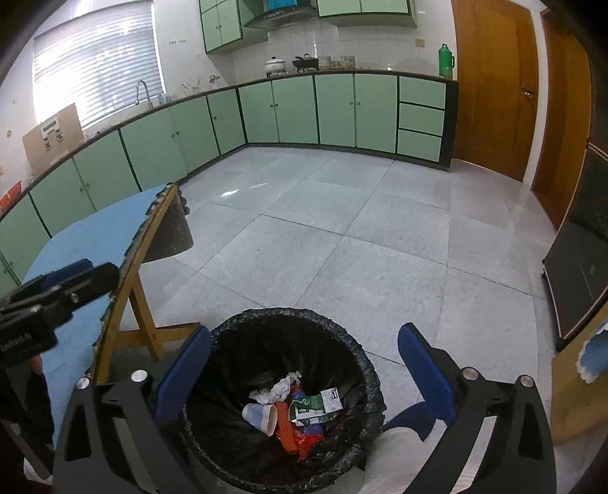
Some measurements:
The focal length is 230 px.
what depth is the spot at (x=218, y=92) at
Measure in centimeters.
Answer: 176.5 cm
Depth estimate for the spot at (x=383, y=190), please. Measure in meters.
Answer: 1.338 m
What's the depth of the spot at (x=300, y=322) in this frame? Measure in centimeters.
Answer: 41.6 cm
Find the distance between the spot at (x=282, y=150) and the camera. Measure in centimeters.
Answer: 211.3 cm
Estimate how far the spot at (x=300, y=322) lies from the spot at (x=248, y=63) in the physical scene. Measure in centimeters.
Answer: 314.7 cm
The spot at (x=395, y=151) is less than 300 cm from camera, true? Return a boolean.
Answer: true
